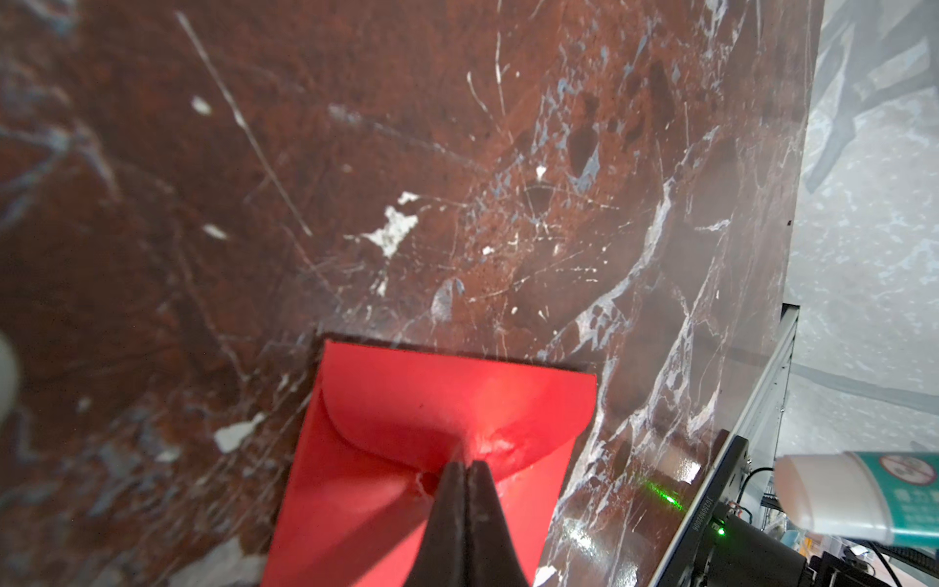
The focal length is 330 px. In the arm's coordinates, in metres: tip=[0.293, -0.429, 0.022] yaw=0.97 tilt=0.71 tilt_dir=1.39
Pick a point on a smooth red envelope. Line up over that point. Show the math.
Smooth red envelope: pixel (432, 396)
Where the gripper would land: (452, 463)
Error right in the image: about -0.009 m
Error up in the image: about 0.025 m
Image right, in the arm's axes = (cos(yaw), sin(yaw)) = (cos(0.97), sin(0.97)) = (0.565, 0.825)
Image up, in the arm's axes = (-sin(yaw), cos(yaw)) = (-0.825, 0.565)
Move = error right * image right + error up * image up = -0.009 * (0.565, 0.825) + 0.025 * (-0.825, 0.565) = (-0.026, 0.007) m
New position = tip + move = (0.293, -0.429) + (-0.026, 0.007) = (0.267, -0.422) m
Length of the move = sqrt((-0.026)^2 + 0.007^2) = 0.027 m
Lined up before the move (within 0.02 m)? 0.027 >= 0.02, so no
